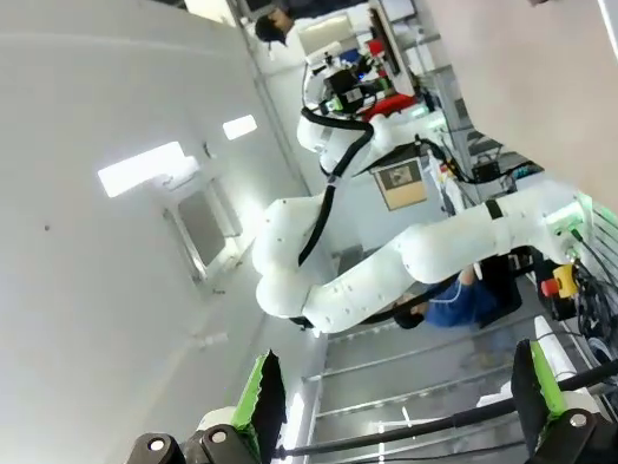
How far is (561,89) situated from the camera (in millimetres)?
393

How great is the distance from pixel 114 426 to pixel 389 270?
1689 mm

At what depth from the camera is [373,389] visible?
400.7cm

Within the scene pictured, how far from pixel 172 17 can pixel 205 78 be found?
0.755 m

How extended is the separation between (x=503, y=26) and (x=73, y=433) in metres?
2.033

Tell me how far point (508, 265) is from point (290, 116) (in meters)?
4.120

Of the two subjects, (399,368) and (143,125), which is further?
(399,368)

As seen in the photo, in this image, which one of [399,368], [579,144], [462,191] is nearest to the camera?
[579,144]

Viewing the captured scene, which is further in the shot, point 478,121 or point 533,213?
point 478,121

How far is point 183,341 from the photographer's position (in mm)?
2570

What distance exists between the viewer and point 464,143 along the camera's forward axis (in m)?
2.148

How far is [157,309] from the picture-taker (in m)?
2.446

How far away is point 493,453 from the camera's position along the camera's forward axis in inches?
112.68

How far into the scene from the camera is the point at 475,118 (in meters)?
0.894

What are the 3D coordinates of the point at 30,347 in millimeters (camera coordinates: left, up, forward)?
(1178, -488, 1509)

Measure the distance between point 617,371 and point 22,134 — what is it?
94.30 inches

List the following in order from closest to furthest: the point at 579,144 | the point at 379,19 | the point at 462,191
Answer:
the point at 579,144
the point at 379,19
the point at 462,191

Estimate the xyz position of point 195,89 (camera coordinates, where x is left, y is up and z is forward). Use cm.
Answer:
(110.2, 137.8, 391.4)

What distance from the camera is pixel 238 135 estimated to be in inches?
181.60

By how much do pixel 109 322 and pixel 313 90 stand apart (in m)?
1.748

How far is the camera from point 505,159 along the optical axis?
2172mm

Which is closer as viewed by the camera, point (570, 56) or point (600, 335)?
point (570, 56)

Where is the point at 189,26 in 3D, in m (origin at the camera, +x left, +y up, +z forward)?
(1.311, 2.240, 4.223)
